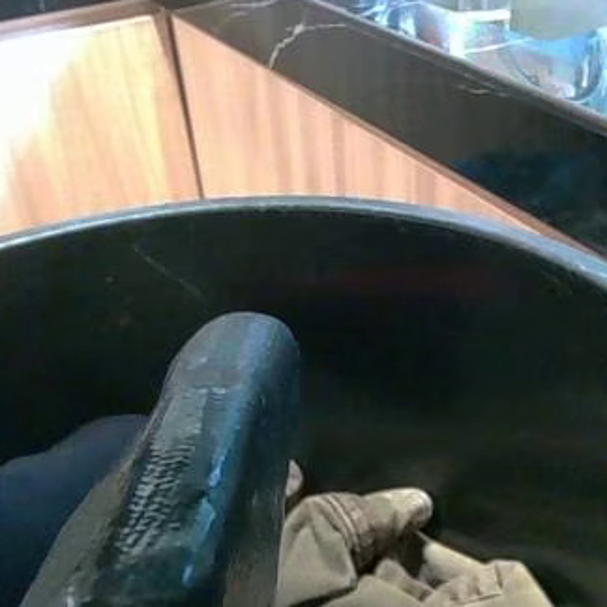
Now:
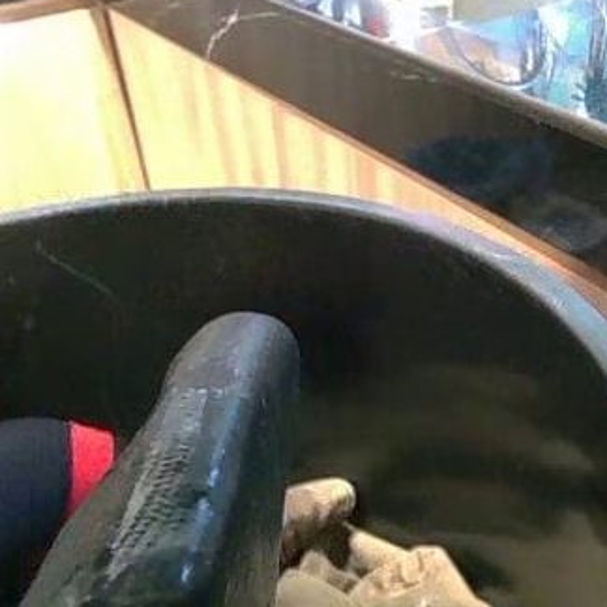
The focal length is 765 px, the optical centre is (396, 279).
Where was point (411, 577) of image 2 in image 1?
[489, 590]
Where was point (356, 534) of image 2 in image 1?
[430, 545]
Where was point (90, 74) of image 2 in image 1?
[151, 78]
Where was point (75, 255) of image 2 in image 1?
[173, 257]
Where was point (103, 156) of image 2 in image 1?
[161, 158]
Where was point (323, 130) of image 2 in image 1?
[382, 139]
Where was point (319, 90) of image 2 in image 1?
[382, 101]
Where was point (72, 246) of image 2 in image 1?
[170, 248]
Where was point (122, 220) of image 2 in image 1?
[220, 224]
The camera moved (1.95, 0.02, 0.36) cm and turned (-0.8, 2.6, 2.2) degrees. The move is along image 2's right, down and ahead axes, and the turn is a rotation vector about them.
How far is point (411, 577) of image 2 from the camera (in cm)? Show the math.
In image 1: (489, 590)
Lens distortion: small
Corrected for the turn = (489, 590) rotated by (0.8, -2.6, -2.2) degrees = (465, 573)
Shift in x = 465 - 411 = 54 px
Pixels from centre = 465 - 396 = 69 px
Depth = (focal length × move right - pixels from centre × move ahead) / shift = (765 × 1.95 - 69 × 0.36) / 54 = (1491.75 - 24.84) / 54 = 1466.91 / 54 = 27.2 cm
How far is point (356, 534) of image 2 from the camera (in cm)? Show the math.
In image 1: (430, 545)
Lens distortion: small
Corrected for the turn = (430, 545) rotated by (0.8, -2.6, -2.2) degrees = (405, 532)
Shift in x = 405 - 356 = 49 px
Pixels from centre = 405 - 396 = 9 px
Depth = (focal length × move right - pixels from centre × move ahead) / shift = (765 × 1.95 - 9 × 0.36) / 49 = (1491.75 - 3.24) / 49 = 1488.51 / 49 = 30.4 cm
